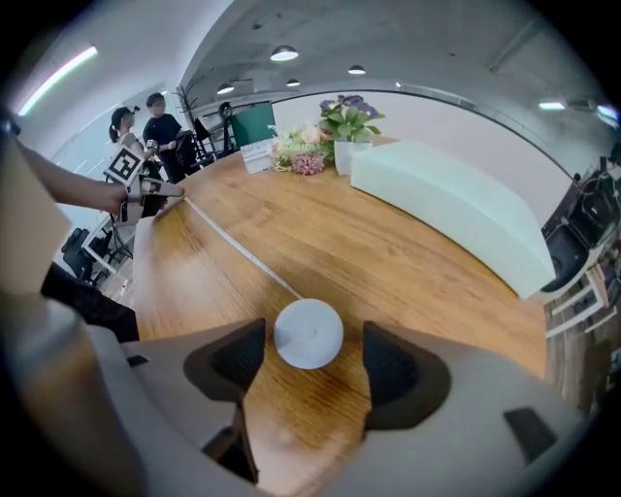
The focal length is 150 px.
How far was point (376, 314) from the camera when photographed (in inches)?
4.39

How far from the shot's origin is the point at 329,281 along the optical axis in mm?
135

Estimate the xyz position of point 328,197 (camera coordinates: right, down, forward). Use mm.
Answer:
(25, -84, 226)

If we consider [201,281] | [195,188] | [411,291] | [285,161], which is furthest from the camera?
[195,188]

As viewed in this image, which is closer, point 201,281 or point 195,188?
point 201,281

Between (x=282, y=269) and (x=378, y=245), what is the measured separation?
11.0cm

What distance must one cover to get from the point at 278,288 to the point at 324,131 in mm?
256

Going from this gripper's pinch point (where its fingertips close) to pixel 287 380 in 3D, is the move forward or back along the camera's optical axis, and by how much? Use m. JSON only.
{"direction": "back", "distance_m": 0.021}

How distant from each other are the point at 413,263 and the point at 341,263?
0.263ft

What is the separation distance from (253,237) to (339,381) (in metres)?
0.175

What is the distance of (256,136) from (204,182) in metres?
1.192

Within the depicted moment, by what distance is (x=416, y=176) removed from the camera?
0.150 metres

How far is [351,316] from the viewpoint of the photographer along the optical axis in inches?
4.44

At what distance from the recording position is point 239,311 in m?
0.121

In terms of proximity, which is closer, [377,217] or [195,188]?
[377,217]

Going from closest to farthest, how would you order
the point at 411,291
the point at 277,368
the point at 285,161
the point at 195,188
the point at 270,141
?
the point at 277,368 → the point at 411,291 → the point at 285,161 → the point at 195,188 → the point at 270,141

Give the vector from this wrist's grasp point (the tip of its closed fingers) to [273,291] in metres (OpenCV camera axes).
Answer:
(-0.030, -0.013, 0.026)

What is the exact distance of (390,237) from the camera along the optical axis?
16.4 centimetres

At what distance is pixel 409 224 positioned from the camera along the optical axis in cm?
17.6

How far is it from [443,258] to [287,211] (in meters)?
0.215

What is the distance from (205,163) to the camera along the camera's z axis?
114.8cm

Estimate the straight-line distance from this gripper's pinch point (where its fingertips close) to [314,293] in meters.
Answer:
0.027

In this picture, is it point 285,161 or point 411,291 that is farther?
point 285,161

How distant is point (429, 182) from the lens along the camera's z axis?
0.464ft

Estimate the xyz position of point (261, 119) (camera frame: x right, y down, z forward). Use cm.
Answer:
(-43.5, -110.4, 96.2)

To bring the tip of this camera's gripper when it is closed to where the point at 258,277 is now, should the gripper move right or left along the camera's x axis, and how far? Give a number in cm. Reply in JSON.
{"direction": "left", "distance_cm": 4.8}

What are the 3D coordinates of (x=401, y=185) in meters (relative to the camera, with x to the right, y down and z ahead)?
(0.122, -0.088, 0.174)
